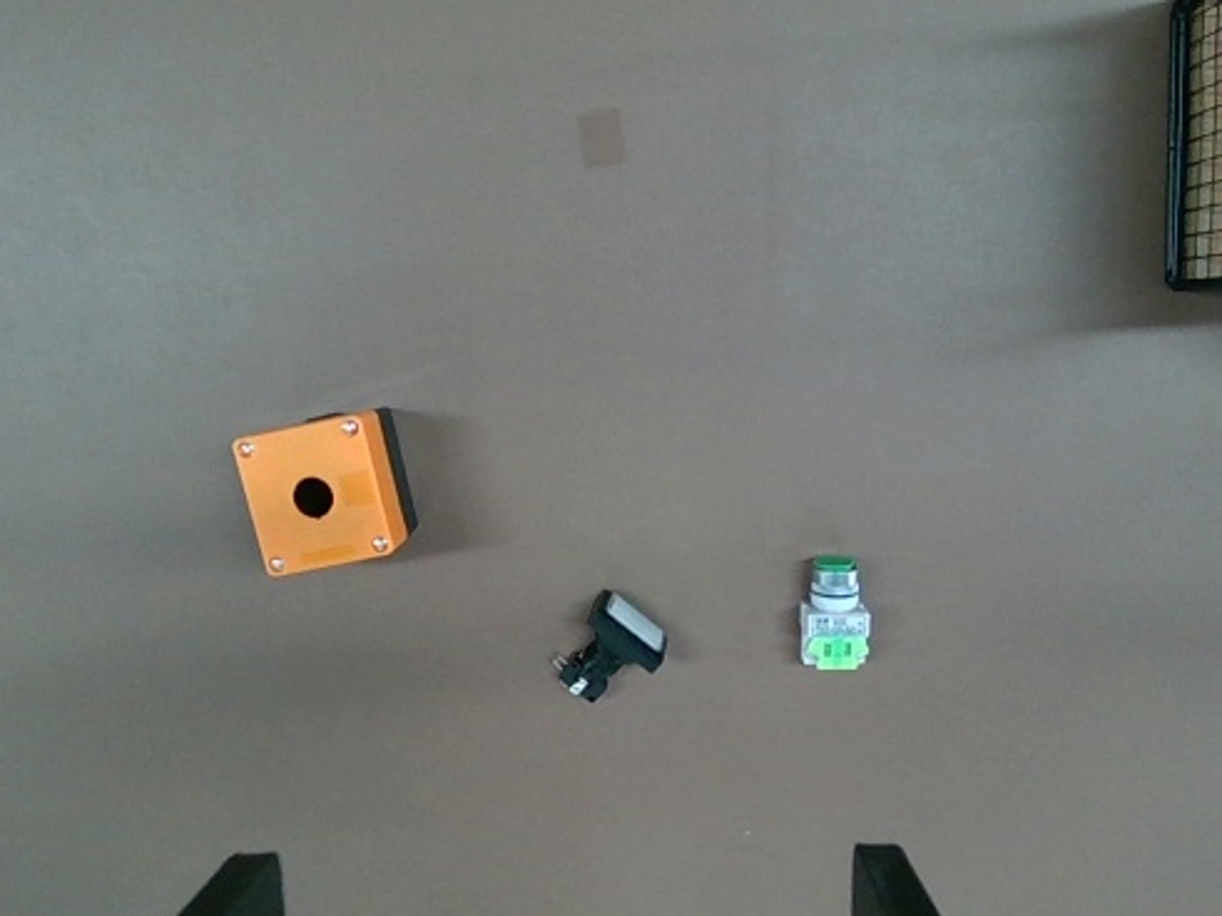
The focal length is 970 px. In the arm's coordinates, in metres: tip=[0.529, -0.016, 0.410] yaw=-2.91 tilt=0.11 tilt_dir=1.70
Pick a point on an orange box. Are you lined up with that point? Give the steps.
Orange box: pixel (324, 481)
Where the gripper would land: (625, 473)
Gap right in the image ~ -0.158 m
Gap up in the image ~ 0.009 m
Image right, in the arm's axes = (cos(yaw), sin(yaw)) = (cos(-2.91), sin(-2.91)) = (-0.973, -0.230)
Image up, in the arm's axes = (-sin(yaw), cos(yaw)) = (0.230, -0.973)
Move = gap right * image right + gap up * image up = -0.158 * (-0.973, -0.230) + 0.009 * (0.230, -0.973) = (0.156, 0.028) m
New position = tip + move = (0.529, -0.016) + (0.156, 0.028) = (0.685, 0.012) m
Length of the move = sqrt(0.156**2 + 0.028**2) = 0.158 m
Lined up (within 0.02 m)? 0.158 >= 0.02, so no
